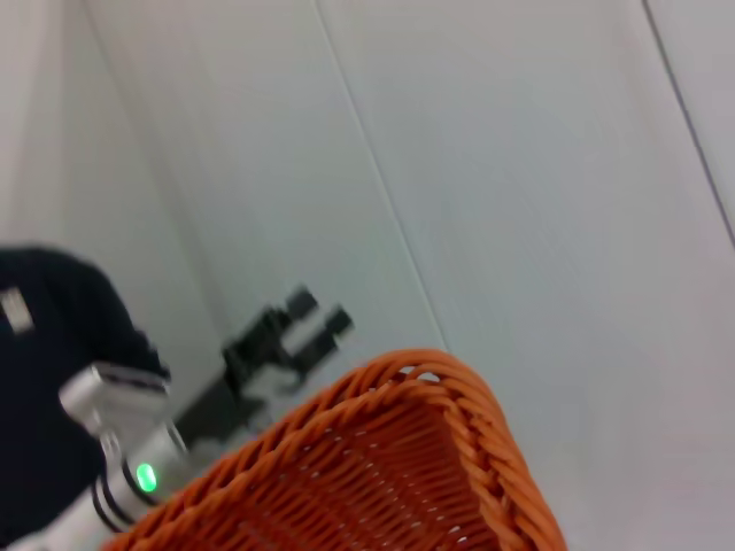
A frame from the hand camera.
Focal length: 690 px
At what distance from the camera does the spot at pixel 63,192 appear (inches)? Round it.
47 in
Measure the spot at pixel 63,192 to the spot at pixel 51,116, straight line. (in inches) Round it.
5 in
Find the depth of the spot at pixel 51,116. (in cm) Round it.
116 cm
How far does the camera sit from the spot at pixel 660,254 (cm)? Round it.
55 cm
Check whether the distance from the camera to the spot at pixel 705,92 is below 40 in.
Yes
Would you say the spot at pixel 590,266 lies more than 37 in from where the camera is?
No
